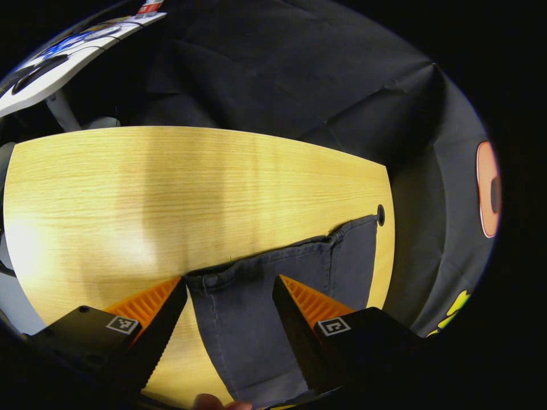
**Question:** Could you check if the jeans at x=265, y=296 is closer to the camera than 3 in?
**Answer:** No

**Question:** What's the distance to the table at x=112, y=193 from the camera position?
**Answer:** Approximately 4.0 in

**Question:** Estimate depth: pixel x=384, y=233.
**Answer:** Approximately 15.0 in

